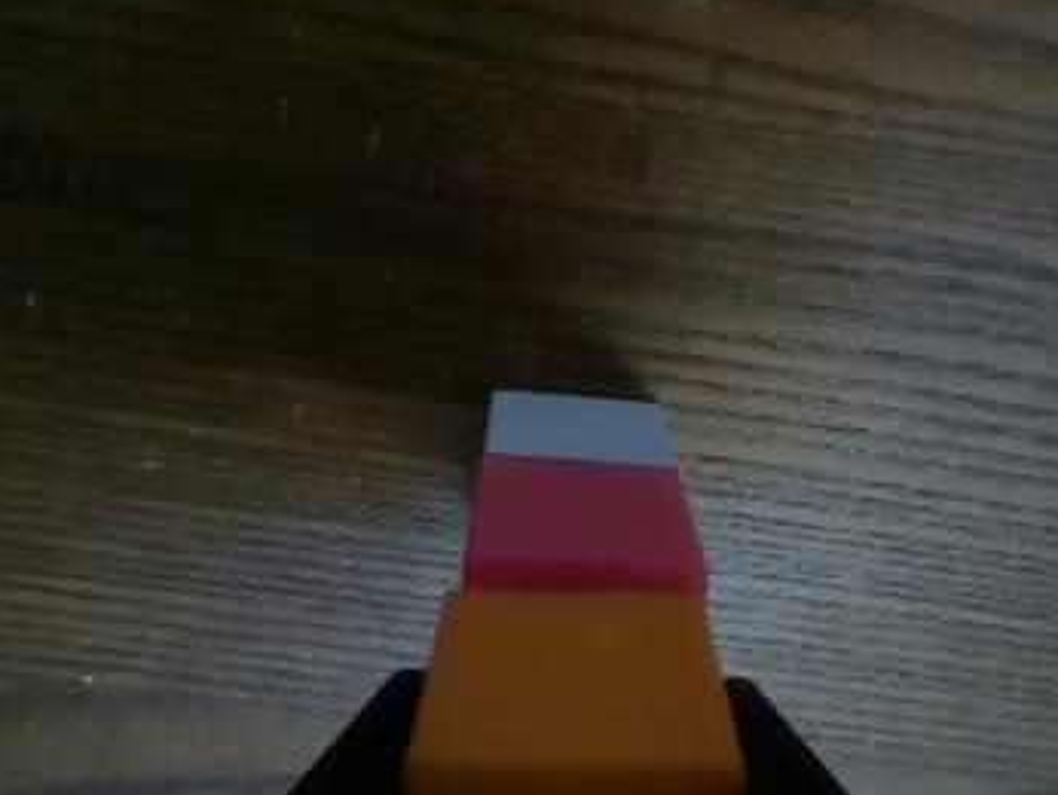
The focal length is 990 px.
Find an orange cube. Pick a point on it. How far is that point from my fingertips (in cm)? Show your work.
Where the fingertips would meet: pixel (563, 735), depth ≈ 9.7 cm
Orange cube: pixel (570, 762), depth ≈ 7.5 cm
Ahead = object depth − fingertip depth = 7.5 − 9.7 = -2.2 cm
Right of the fingertips ≈ 0.0 cm
Down from the fingertips ≈ -0.6 cm
Straight-line distance = √(ahead² + right² + down²) = √((-2.2)² + 0.0² + (-0.6)²) = 2.3 cm
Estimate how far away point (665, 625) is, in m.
0.092
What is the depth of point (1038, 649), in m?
0.167
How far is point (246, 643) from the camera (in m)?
0.164
